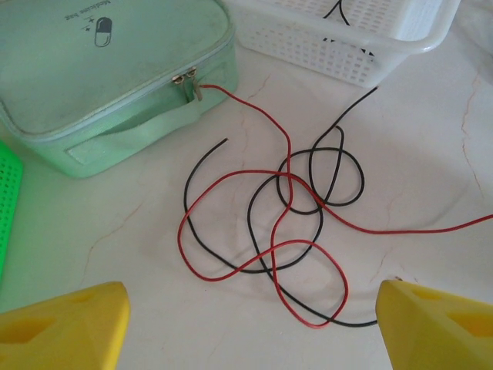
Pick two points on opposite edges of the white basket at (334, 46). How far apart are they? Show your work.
Actual size ≈ 23.2 cm
Edges: (241, 43), (439, 43)
Size in pixels = 439 - 241 = 198 px
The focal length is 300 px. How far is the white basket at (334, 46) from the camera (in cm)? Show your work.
Depth = focal length · actual size / size in pixels = 300 · 23.2 / 198 = 35.2 cm
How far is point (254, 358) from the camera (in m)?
0.275
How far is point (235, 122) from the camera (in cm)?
37.4
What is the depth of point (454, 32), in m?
0.412
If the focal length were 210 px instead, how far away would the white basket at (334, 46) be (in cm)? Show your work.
Depth = focal length · actual size / size in pixels = 210 · 23.2 / 198 = 24.6 cm
